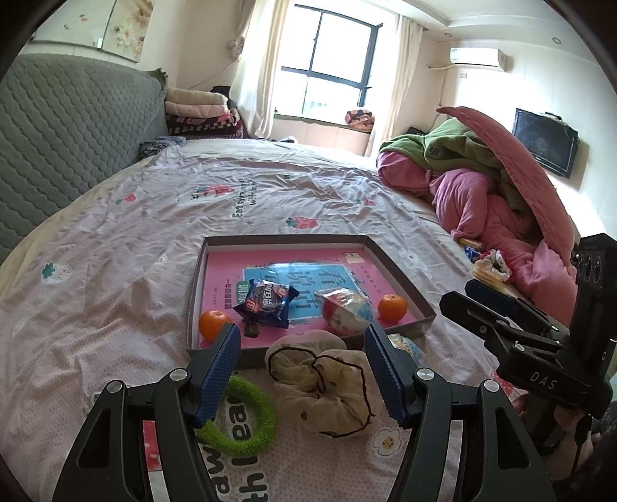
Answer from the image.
* **the spot at pixel (239, 176) camera depth (metres):** 0.71
* **the spot at pixel (368, 218) camera depth (metres):** 0.61
* **the spot at pixel (417, 376) camera depth (metres):** 0.07
* **the spot at pixel (452, 282) camera depth (metres):** 0.42
* **the spot at pixel (290, 262) camera depth (metres):** 0.39
* **the spot at pixel (439, 379) camera depth (metres):** 0.07
